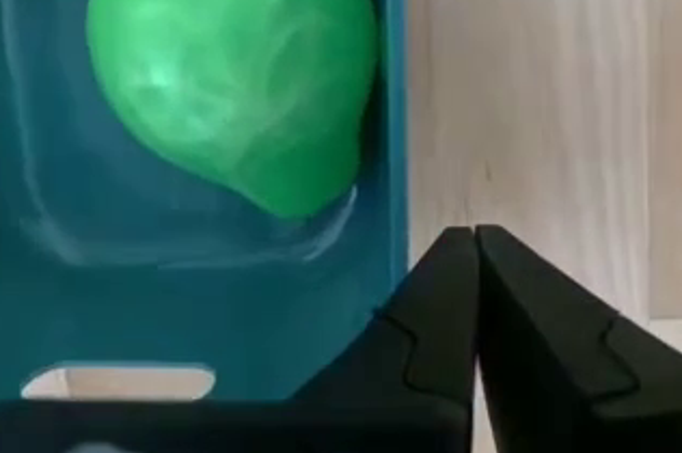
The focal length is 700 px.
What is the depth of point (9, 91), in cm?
15.0
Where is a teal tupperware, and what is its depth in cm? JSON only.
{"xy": [33, 253], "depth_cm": 15.4}
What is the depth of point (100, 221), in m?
0.155
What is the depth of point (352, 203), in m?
0.151
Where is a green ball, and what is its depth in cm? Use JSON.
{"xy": [234, 31], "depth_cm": 11.0}
